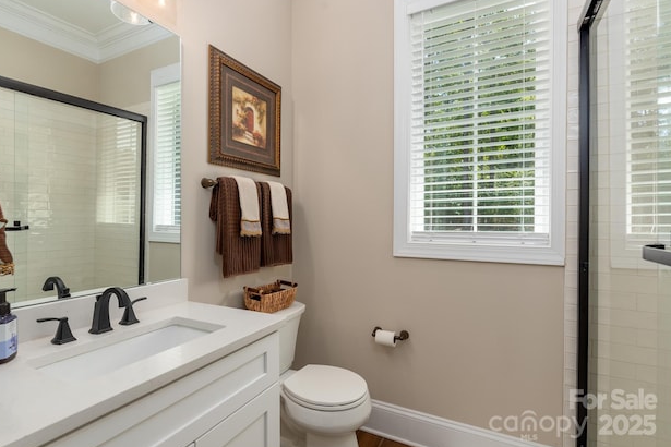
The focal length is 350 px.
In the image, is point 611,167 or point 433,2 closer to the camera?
point 611,167

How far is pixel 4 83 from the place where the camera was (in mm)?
951

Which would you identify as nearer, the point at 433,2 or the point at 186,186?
the point at 186,186

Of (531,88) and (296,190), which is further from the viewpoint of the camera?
(296,190)

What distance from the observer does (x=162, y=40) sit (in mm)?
1373

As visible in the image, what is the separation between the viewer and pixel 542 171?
161cm

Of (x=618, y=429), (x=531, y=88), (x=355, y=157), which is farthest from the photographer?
(x=355, y=157)

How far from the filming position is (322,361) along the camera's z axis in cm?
212

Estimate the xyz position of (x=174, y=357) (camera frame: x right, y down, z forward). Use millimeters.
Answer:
(-387, 320, 844)

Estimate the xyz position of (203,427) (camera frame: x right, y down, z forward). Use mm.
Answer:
(-327, 507, 874)

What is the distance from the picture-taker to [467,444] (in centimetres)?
172

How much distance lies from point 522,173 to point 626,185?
508 mm

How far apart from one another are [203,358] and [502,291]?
1365mm

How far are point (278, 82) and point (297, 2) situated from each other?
55 centimetres

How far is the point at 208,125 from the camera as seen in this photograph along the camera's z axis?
160cm

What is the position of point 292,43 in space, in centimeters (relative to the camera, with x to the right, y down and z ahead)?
(-27, -113, 219)

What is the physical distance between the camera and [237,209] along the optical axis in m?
1.63

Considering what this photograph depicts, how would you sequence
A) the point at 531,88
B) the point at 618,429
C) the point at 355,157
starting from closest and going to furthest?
1. the point at 618,429
2. the point at 531,88
3. the point at 355,157

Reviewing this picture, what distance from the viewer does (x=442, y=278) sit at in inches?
70.4

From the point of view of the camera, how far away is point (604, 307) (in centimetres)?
133

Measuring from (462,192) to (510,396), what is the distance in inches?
38.8

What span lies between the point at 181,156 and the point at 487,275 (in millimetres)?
1482

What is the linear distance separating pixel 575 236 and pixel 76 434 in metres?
1.77
